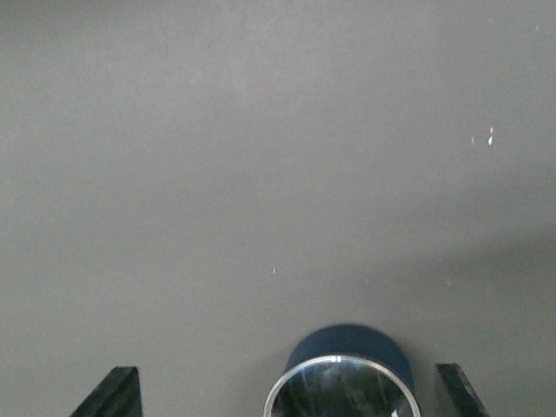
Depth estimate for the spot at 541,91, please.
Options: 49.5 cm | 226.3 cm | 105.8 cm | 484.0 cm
49.5 cm
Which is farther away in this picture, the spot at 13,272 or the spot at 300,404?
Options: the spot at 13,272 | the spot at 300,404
the spot at 13,272
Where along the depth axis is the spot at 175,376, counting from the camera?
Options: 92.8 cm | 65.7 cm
65.7 cm
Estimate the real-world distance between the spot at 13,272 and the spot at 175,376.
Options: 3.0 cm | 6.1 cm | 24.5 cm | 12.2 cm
24.5 cm
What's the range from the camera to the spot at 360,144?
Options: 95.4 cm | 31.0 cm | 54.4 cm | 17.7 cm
54.4 cm
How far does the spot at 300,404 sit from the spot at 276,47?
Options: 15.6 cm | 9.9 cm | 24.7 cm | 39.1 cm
39.1 cm
